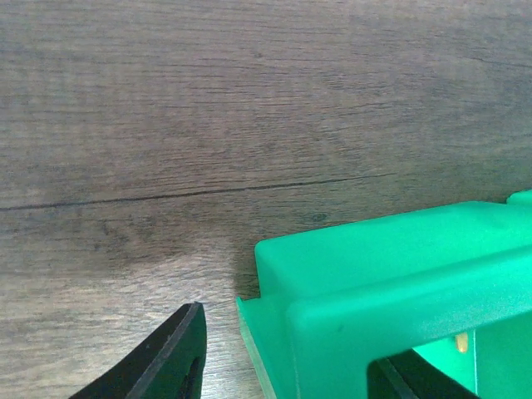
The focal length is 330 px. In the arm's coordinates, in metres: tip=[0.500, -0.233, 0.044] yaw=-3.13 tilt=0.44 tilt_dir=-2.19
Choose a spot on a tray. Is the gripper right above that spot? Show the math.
Tray: pixel (373, 275)
Spot straight below the gripper: (271, 321)
Gap right in the image: about 0.020 m
Gap up in the image: about 0.018 m
Image right, in the arm's axes = (cos(yaw), sin(yaw)) = (cos(-3.13), sin(-3.13)) = (-1.000, -0.012)
Image up, in the arm's axes = (-sin(yaw), cos(yaw)) = (0.012, -1.000)
Move = gap right * image right + gap up * image up = 0.020 * (-1.000, -0.012) + 0.018 * (0.012, -1.000) = (-0.020, -0.018) m
Goal = tip + move = (0.500, -0.233) + (-0.020, -0.018) = (0.480, -0.251) m
Length of the move = sqrt((-0.020)^2 + (-0.018)^2) = 0.027 m
Lined up (within 0.02 m)? 0.027 >= 0.02, so no
